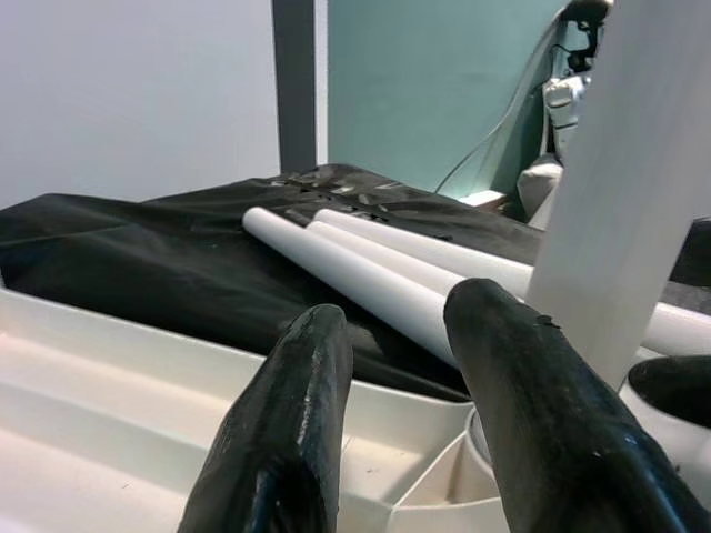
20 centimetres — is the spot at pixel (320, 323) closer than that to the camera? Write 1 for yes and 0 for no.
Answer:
1
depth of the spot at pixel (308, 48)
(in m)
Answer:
around 0.72 metres
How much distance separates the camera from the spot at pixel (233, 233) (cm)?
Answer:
around 35 centimetres
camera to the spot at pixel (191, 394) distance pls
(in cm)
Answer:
around 21 centimetres
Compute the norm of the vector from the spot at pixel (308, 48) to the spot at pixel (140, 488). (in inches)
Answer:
around 28 inches
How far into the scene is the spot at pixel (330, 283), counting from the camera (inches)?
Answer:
around 11 inches
